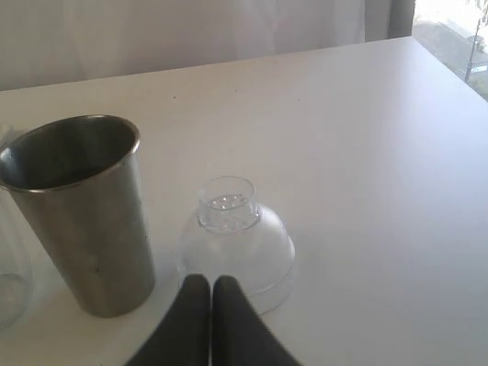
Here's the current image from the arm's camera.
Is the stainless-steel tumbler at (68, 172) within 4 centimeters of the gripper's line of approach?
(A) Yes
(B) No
B
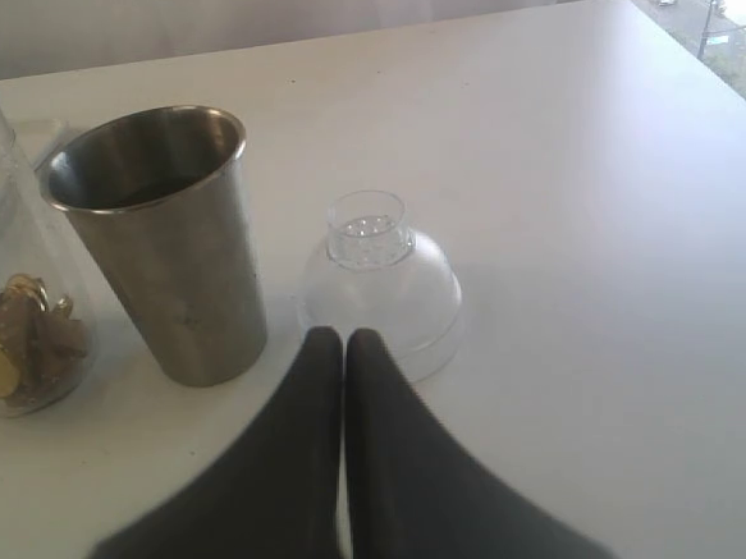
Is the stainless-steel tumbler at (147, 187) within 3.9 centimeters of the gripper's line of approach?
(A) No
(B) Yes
A
